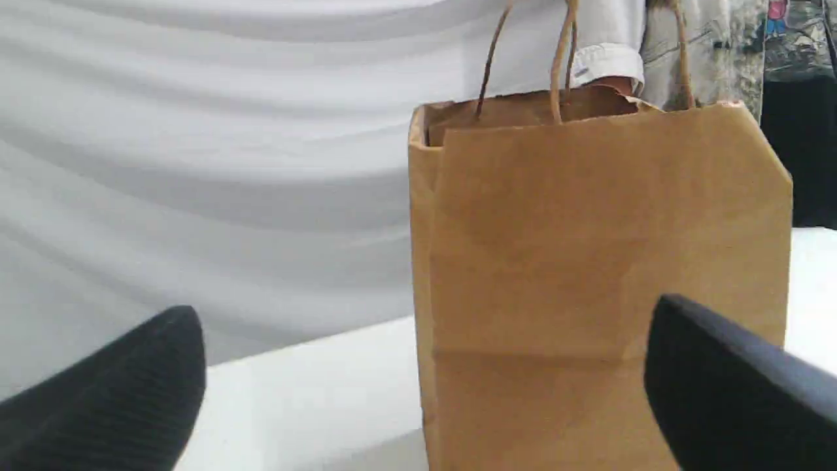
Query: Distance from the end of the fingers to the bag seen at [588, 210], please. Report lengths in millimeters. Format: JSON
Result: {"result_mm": 193}
